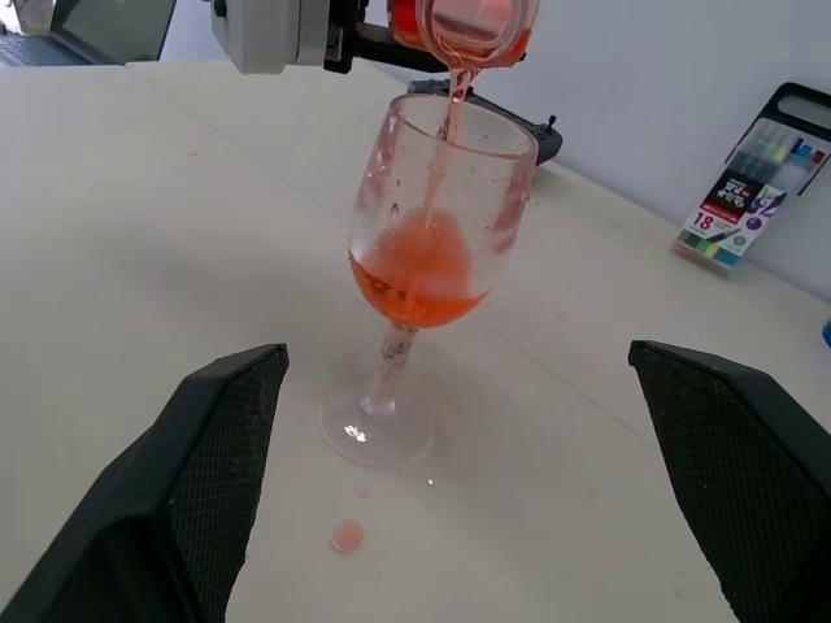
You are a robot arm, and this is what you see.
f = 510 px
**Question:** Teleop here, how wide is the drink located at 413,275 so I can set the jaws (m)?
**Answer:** roughly 0.048 meters

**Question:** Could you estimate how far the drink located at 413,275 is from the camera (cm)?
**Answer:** roughly 20.4 centimeters

